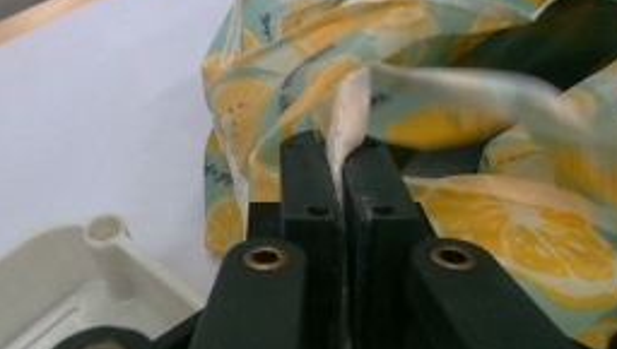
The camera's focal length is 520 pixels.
**the depth at pixel (8, 176)?**
around 270mm

**Can you tell how far pixel (447, 210) is from the camera?**
around 141mm

**Say the depth of pixel (302, 314).**
around 63mm

**How far is pixel (437, 297) from where the picture was taken?**
around 67mm

